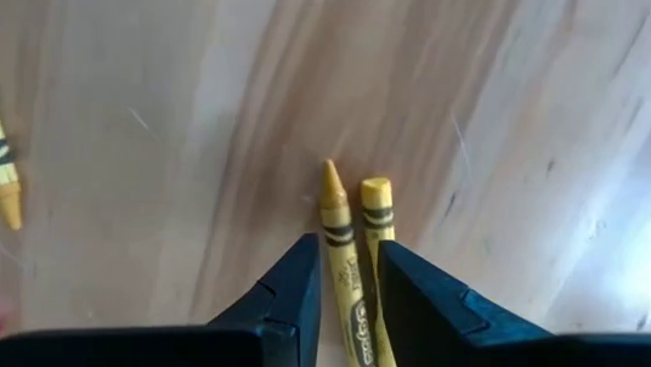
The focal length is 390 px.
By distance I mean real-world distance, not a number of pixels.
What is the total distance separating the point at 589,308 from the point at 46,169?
18.1 centimetres

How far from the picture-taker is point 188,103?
0.338 feet

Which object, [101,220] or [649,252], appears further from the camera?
[649,252]

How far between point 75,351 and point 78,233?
0.089 meters

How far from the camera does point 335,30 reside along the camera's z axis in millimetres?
102

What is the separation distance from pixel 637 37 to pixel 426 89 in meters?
0.063

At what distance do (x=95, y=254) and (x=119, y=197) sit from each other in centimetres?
2.0

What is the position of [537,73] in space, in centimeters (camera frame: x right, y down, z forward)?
(6.0, -3.1, 11.2)

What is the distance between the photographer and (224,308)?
4.85 inches

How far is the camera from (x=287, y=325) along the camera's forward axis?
6.0 cm

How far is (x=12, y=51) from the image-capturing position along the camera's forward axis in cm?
9.4

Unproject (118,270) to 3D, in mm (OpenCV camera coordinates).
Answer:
(-61, 26, 115)

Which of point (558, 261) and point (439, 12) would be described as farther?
point (558, 261)

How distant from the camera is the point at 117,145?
10.4 cm

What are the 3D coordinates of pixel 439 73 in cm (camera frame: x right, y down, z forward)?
(3.1, -3.0, 10.9)

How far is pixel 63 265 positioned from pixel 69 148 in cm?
3.5

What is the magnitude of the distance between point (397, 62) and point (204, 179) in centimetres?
6.2

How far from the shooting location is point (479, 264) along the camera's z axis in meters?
0.130

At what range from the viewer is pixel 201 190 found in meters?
0.111

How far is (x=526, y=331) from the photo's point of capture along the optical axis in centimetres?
6.1

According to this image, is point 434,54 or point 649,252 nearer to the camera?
point 434,54
